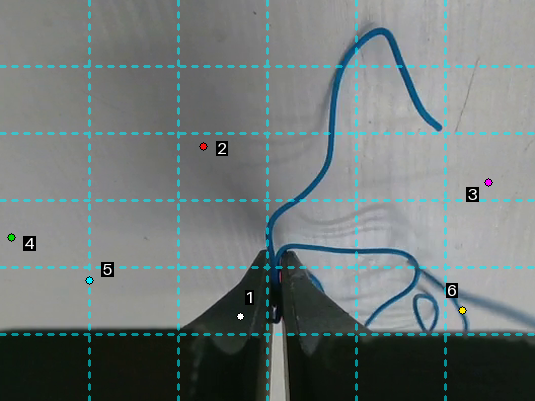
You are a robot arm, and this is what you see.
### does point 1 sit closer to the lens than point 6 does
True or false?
True

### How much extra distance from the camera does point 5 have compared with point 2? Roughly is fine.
0.04 metres

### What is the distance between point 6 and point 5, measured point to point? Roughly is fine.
0.17 metres

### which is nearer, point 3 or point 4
Point 3

